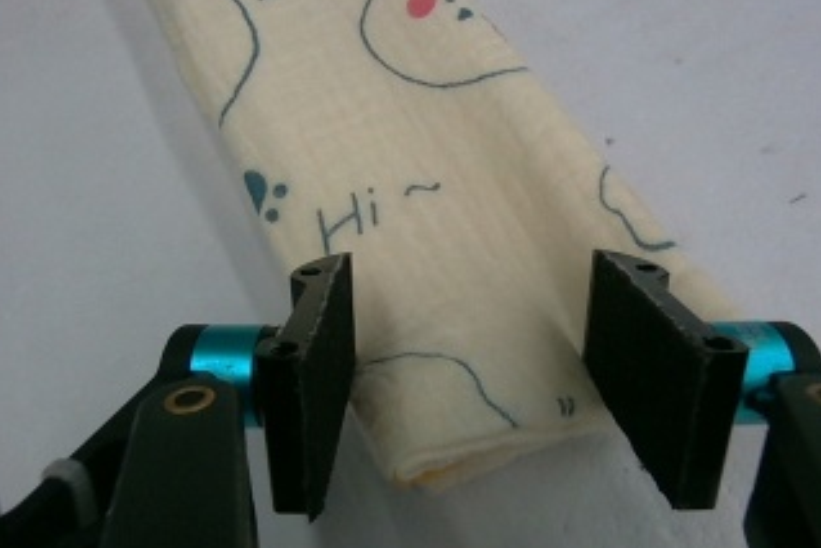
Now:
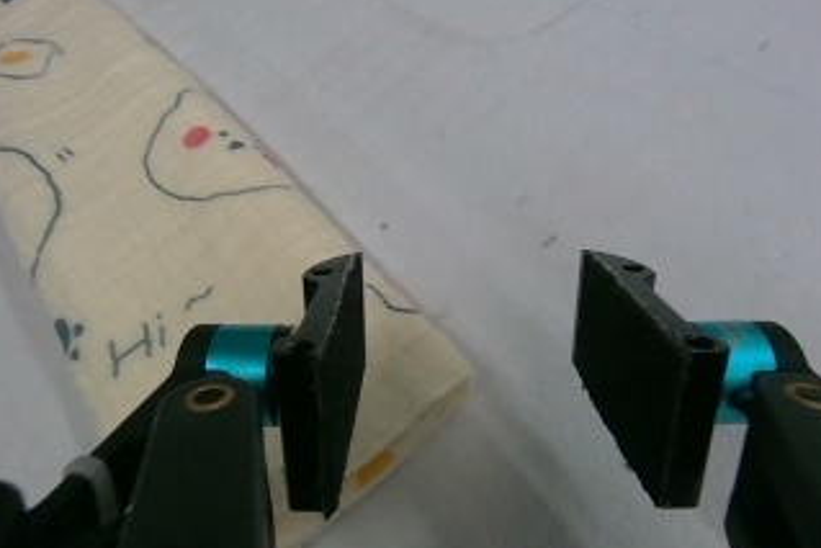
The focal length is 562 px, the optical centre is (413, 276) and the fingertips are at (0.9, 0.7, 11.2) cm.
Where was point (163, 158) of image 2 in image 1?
[382, 26]
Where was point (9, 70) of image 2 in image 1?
out of view
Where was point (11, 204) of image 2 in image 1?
[203, 32]
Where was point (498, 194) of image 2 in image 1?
[740, 137]
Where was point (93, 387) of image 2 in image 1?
[297, 256]
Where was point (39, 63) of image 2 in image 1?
out of view
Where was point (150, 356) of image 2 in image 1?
[362, 233]
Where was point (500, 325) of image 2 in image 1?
[743, 270]
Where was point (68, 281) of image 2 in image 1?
[268, 132]
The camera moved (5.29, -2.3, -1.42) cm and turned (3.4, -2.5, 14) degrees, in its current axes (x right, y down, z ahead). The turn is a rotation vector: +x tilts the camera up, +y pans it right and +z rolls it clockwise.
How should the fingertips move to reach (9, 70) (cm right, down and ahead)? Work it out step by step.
Match in image 1: out of view, so can't triangulate
Depth: about 20.0 cm
Right of the camera: about -14.6 cm
Down from the camera: about -7.4 cm
Offset = (right, down, depth) - fingertips = (-14.6, -7.4, 20.0) - (0.9, 0.7, 11.2) = (-15.5, -8.1, 8.8) cm
If I closed now, would that point be between the fingertips? no
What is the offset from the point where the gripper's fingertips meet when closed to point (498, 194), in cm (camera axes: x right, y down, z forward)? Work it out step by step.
Match in image 1: (740, 137)
Lens distortion: small
Without the rotation = (740, 137) rotated by (-3.4, 2.5, -14) degrees = (727, 90)
Shift in x = 727 - 498 = 229 px
Pixels from centre = 727 - 413 = 314 px
Depth = (focal length * move right - pixels from centre * move ahead) / shift = (562 * 5.29 - 314 * (-1.42)) / 229 = (2972.98 - (-445.88)) / 229 = 3418.86 / 229 = 14.9 cm
Right of the camera = (x - centre x) * depth / focal length = (498 - 413) * 14.9 / 562 = 2.3 cm
Down from the camera = (y - centre y) * depth / focal length = (194 - 276) * 14.9 / 562 = -2.2 cm
Offset = (right, down, depth) - fingertips = (2.3, -2.2, 14.9) - (0.9, 0.7, 11.2) = (1.4, -2.9, 3.7) cm
If I closed now, would that point be between the fingertips? no
